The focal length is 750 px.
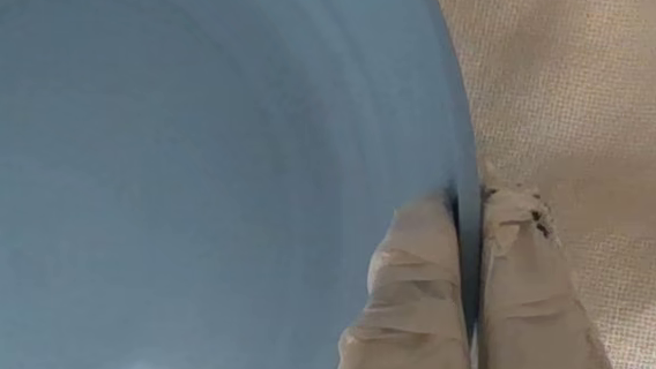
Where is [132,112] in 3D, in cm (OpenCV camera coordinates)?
(-4.0, -1.5, 16.4)

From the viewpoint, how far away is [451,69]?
0.418ft

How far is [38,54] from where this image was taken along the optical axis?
171mm

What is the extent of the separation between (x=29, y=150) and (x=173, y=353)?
0.181ft

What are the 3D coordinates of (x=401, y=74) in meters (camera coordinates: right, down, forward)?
(0.014, -0.020, 0.134)

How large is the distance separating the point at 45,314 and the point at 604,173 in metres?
0.12

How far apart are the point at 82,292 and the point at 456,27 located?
99 millimetres

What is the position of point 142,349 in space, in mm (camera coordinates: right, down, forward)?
(-39, 36, 164)

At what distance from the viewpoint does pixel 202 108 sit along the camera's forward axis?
158mm

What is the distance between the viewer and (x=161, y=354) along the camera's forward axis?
0.532 feet

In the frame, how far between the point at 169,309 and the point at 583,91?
3.79 inches

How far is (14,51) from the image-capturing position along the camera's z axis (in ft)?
0.56

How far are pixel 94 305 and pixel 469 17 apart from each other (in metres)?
0.10

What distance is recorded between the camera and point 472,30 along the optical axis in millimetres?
129

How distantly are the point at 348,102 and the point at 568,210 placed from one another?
0.152ft

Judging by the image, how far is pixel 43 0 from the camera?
17.0 cm

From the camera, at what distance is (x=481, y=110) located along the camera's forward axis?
0.419 feet

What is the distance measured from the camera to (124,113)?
16.5cm
